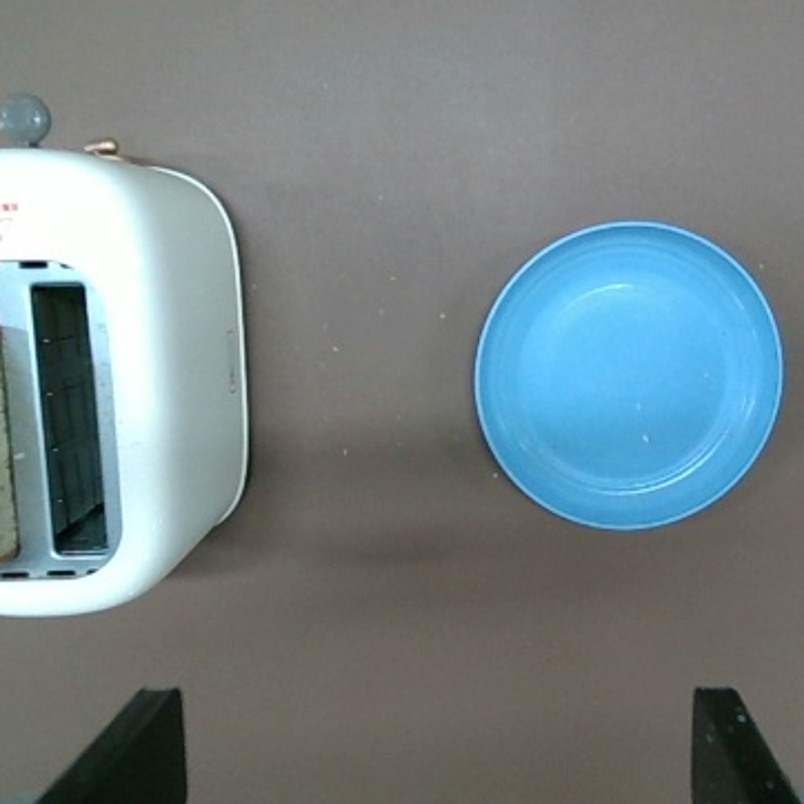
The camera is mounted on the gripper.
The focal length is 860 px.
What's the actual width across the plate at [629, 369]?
about 19.8 centimetres
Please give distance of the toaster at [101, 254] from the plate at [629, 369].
about 32.5 centimetres
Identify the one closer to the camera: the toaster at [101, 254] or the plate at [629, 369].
the toaster
